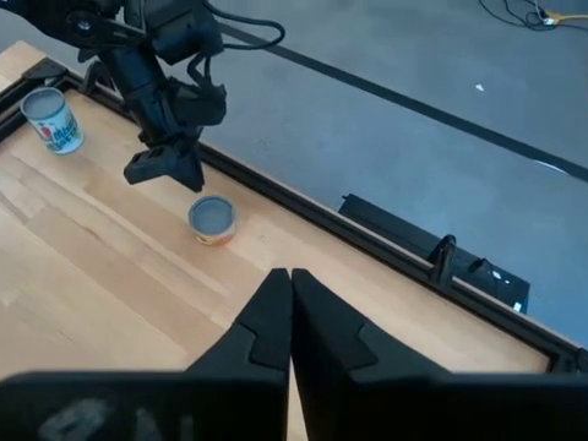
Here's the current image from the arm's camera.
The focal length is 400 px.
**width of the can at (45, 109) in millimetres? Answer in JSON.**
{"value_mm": 61}

